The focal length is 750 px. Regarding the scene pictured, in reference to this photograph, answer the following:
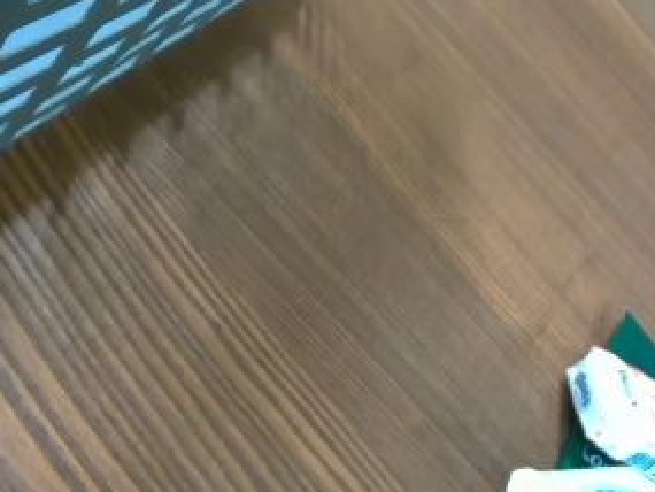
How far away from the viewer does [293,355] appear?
338 mm

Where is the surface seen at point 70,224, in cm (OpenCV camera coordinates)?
(-10.6, -0.9, 30.3)

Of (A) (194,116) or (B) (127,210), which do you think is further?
(A) (194,116)

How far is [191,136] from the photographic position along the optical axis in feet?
1.16

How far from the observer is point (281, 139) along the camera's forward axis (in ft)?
1.25

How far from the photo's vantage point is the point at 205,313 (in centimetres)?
32.2

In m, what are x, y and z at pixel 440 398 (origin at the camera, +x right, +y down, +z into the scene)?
(0.055, 0.074, 0.375)

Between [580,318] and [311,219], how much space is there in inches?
7.43

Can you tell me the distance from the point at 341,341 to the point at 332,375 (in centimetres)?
1.8

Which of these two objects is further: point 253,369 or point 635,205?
point 635,205

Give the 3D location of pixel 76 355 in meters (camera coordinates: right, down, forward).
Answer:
(-0.096, 0.042, 0.286)

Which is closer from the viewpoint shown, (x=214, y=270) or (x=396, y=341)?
(x=214, y=270)

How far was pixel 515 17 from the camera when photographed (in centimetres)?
55.3

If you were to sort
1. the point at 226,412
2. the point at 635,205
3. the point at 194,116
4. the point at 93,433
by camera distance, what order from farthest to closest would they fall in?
the point at 635,205
the point at 194,116
the point at 226,412
the point at 93,433

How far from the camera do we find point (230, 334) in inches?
12.79

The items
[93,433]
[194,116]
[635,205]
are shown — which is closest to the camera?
[93,433]

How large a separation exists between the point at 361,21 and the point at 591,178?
199 millimetres

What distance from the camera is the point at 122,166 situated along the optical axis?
32.6 cm

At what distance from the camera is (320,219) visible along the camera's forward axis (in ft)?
1.24

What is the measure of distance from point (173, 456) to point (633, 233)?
0.37 meters

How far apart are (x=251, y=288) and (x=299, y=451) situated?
0.07 m

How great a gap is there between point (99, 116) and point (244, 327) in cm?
11.5

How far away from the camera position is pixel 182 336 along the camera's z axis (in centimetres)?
31.3
